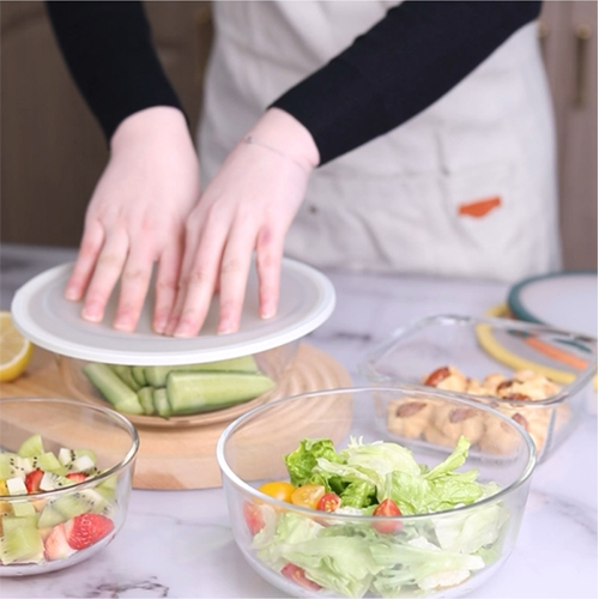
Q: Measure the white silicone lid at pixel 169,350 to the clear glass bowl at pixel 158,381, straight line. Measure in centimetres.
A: 2.7 cm
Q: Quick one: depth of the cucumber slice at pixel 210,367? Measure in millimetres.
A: 1106 mm
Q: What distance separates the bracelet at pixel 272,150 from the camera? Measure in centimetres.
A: 119.5 cm
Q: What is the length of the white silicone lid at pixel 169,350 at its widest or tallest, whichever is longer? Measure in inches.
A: 9.1 in
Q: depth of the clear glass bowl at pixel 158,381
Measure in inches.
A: 43.5 in
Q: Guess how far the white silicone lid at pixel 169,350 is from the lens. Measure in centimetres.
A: 109.4 cm
